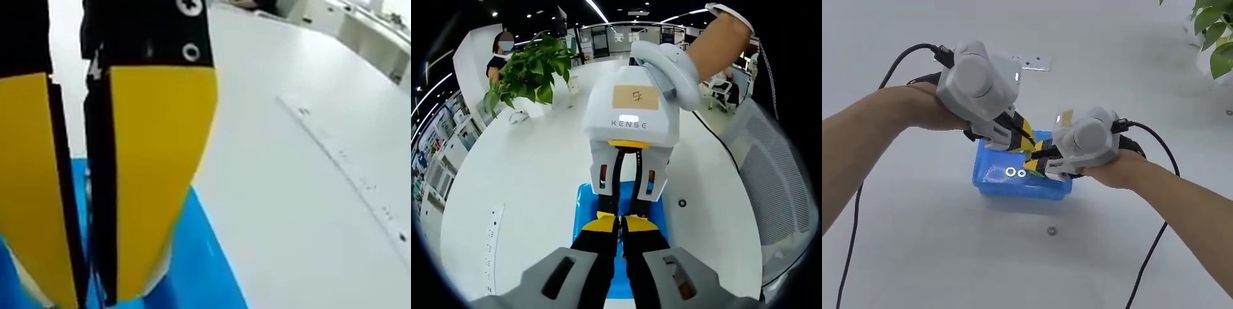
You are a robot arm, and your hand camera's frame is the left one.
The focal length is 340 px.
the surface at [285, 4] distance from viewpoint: 212.0 cm.
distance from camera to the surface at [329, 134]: 40.1 cm.
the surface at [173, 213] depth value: 6.4 cm.
